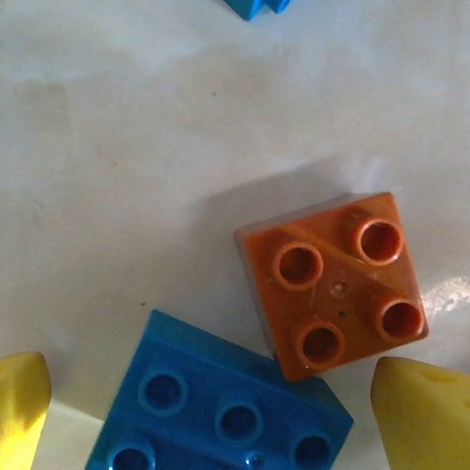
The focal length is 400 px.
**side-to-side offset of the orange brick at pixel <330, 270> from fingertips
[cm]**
2.3 cm right

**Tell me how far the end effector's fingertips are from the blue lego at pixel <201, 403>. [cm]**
1.4 cm

